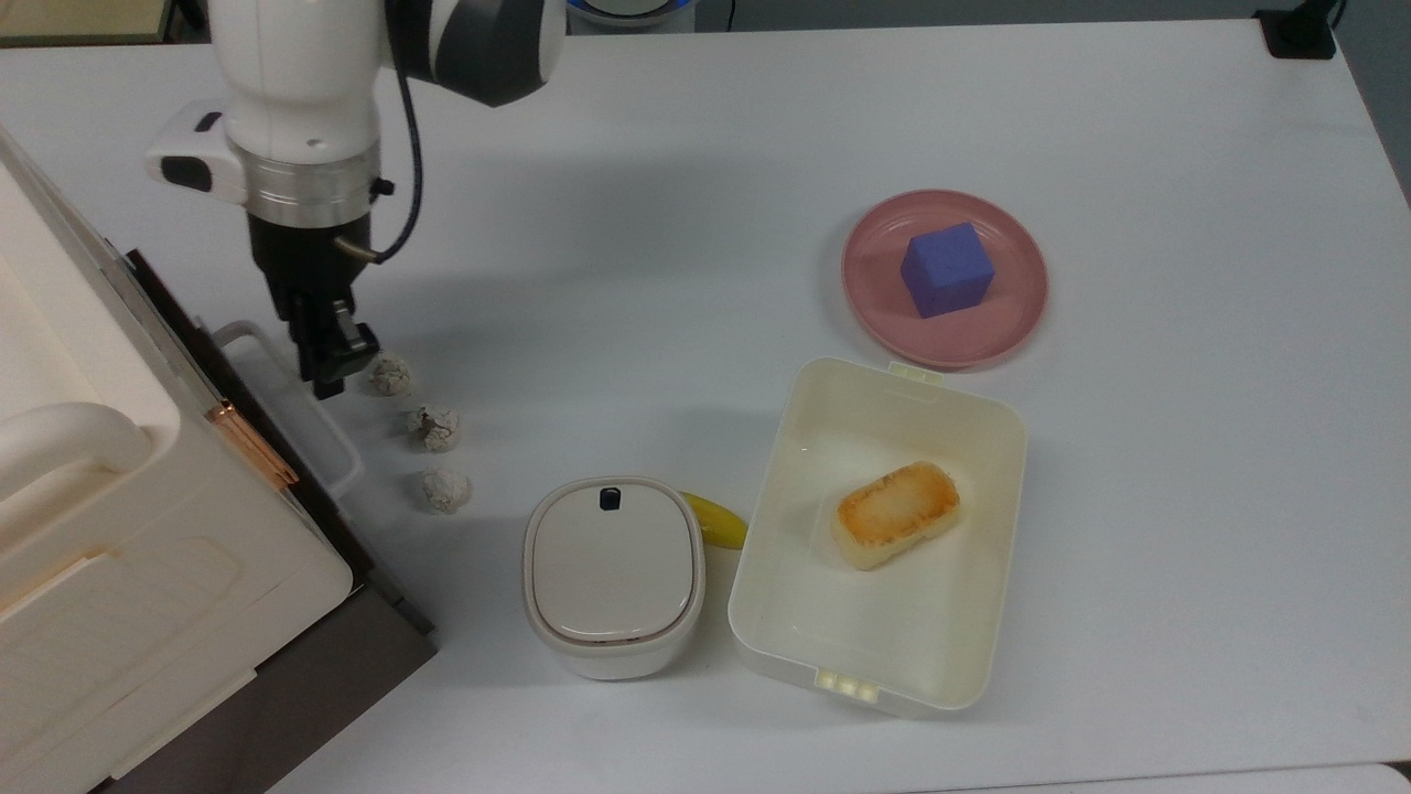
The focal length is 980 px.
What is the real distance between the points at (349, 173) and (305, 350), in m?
0.199
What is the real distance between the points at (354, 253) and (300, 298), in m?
0.058
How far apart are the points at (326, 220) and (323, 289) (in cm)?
6.2
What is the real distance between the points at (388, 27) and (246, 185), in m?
0.124
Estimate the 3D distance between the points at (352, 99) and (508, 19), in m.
0.100
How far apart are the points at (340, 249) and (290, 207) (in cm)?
4.9
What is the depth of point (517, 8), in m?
0.565
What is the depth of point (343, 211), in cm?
58.9
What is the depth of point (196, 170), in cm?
57.3
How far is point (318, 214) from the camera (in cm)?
58.2
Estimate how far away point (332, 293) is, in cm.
63.9
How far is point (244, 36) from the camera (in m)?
0.498
